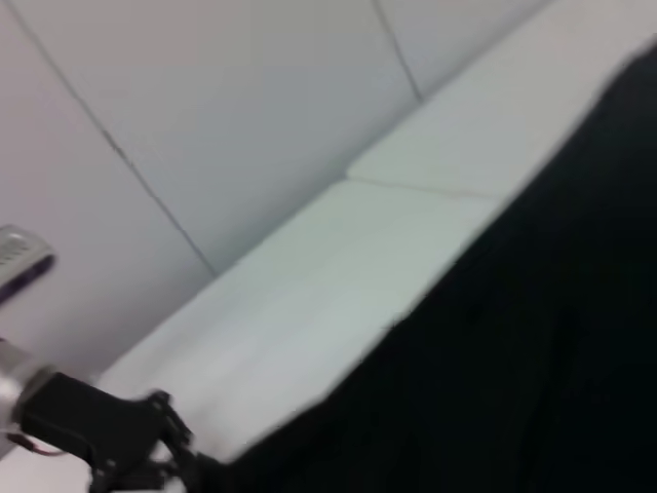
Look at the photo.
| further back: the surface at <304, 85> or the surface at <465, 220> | The surface at <304, 85>. |
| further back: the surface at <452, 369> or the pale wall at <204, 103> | The pale wall at <204, 103>. |
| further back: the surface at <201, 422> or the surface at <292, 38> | The surface at <292, 38>. |
